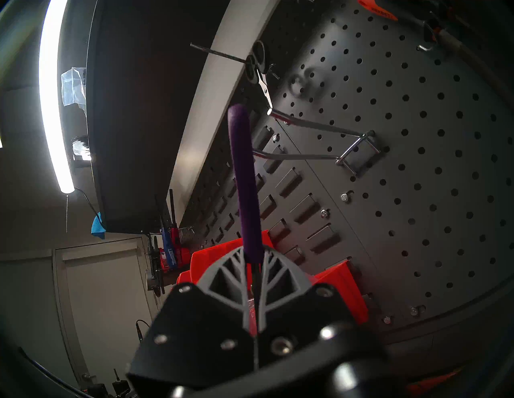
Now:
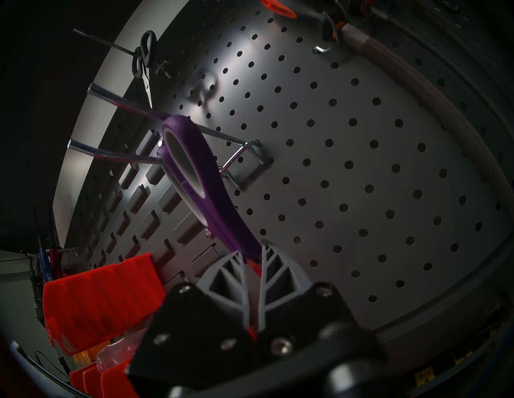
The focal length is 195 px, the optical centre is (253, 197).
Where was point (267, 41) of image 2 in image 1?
[372, 39]
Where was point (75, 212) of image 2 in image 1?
[192, 198]
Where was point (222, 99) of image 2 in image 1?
[333, 94]
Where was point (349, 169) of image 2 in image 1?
[459, 158]
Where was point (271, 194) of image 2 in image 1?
[388, 179]
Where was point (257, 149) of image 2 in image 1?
[373, 139]
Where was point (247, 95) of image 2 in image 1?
[359, 89]
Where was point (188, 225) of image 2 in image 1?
[305, 207]
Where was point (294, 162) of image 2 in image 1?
[409, 151]
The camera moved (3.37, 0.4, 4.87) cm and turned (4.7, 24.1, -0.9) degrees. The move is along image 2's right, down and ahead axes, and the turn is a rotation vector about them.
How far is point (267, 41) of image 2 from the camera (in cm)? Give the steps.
Match in image 1: (372, 39)
Lens distortion: too large to triangulate
Depth by eye: about 19.1 cm
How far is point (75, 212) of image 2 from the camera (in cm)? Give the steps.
Match in image 1: (192, 198)
Lens distortion: too large to triangulate
Depth by eye: about 47.3 cm
